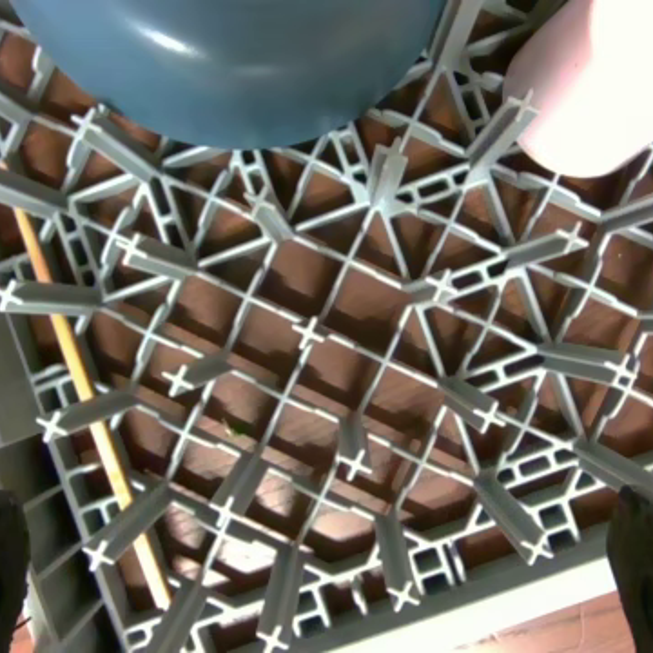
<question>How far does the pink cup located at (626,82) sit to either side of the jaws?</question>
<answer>right: 4.3 inches</answer>
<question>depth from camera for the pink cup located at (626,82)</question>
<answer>8.3 inches</answer>
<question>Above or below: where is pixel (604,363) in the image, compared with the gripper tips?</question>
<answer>above</answer>
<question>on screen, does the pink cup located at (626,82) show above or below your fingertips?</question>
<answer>above</answer>
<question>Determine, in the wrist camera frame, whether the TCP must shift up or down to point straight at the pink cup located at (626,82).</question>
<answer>up</answer>
